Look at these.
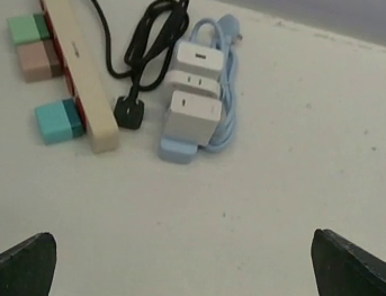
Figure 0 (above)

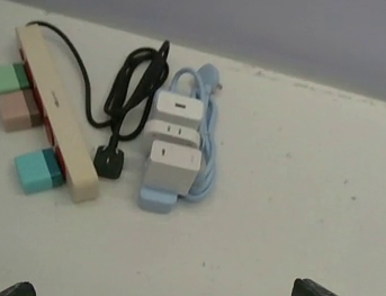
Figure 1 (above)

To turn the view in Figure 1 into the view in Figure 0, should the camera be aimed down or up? down
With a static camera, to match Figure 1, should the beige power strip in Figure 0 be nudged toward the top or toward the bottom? toward the bottom
